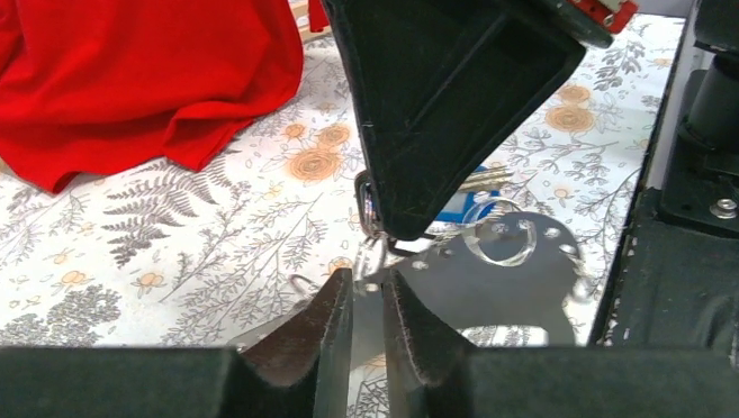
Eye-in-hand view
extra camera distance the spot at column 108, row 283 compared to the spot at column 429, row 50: 20.4cm
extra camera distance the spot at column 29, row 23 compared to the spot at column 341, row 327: 30.8cm
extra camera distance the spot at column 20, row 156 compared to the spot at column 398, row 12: 30.5cm
